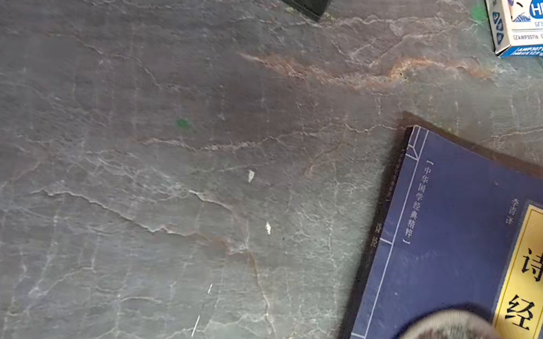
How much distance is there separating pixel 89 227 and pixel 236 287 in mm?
78

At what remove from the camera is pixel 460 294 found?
0.20m

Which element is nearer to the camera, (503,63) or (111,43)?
(111,43)

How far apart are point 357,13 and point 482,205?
14.0cm

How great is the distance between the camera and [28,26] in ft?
0.70

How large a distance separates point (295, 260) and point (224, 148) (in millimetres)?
71

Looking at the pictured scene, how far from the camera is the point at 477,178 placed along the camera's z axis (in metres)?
0.21

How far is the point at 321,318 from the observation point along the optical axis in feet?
0.69

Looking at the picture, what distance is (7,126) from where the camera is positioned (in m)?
0.21

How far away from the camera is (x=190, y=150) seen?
0.21 meters

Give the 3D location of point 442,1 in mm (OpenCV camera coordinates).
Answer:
(121, -111, 239)

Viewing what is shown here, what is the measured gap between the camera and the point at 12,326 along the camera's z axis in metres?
0.20

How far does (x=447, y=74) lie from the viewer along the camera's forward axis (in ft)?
0.77

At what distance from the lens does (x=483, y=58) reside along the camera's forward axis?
0.24 metres

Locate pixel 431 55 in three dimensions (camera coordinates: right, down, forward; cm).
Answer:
(10.9, -7.3, 23.4)

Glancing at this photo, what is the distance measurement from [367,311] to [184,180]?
0.12 metres

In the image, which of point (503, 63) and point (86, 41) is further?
point (503, 63)

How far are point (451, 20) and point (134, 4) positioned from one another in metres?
0.20

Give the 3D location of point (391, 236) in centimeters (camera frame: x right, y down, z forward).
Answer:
(7.1, 3.7, 20.9)

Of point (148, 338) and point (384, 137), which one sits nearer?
point (148, 338)

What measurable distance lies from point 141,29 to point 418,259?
198 mm
